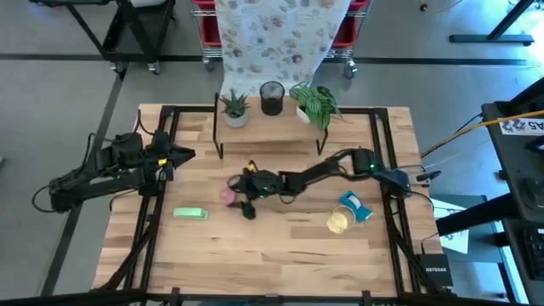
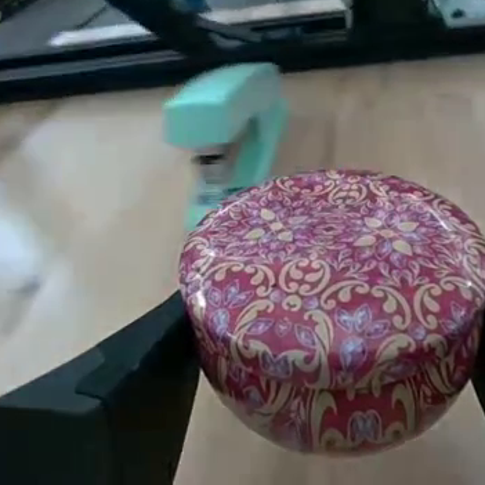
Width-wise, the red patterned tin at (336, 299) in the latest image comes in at 5.3 centimetres.
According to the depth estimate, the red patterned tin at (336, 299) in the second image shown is 7.9 centimetres from the camera.
